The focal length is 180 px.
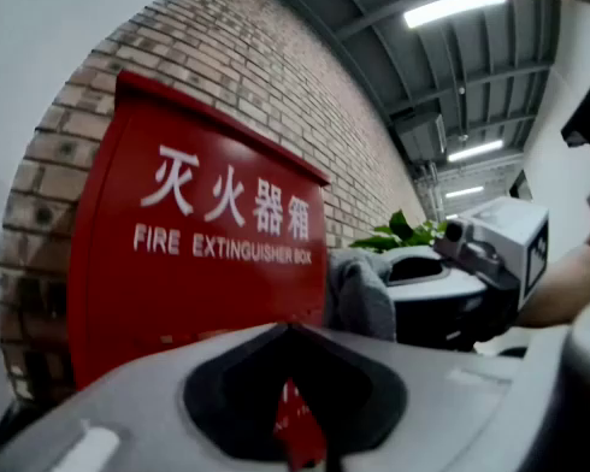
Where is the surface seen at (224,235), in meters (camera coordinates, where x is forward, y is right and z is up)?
(0.183, -0.074, 0.001)

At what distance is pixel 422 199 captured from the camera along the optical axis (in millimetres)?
3910

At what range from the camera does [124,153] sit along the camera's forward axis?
0.373 feet

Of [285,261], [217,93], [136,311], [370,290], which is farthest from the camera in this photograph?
[217,93]

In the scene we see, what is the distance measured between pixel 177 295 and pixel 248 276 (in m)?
0.080

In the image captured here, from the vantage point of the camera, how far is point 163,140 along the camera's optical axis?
14.1 centimetres

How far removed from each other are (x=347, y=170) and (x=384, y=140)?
67.26 inches

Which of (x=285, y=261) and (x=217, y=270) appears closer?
(x=217, y=270)

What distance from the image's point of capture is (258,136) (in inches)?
8.85

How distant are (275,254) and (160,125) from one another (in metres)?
0.199

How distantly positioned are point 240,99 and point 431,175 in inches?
178.82

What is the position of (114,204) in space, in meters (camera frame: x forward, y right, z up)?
(0.107, -0.146, 0.026)

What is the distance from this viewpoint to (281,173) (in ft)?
0.864

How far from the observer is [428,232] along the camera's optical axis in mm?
471

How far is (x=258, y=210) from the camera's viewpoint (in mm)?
222

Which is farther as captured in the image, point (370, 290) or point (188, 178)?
point (188, 178)

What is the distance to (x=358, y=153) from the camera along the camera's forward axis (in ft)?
3.778

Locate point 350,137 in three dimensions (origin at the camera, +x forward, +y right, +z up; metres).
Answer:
(1.113, 0.381, 0.654)

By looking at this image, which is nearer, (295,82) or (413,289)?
(413,289)

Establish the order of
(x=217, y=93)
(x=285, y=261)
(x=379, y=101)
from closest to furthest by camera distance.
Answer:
(x=285, y=261) < (x=217, y=93) < (x=379, y=101)

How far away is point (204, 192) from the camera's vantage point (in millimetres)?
170

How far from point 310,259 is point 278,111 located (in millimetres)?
591

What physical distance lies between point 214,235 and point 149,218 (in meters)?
0.064
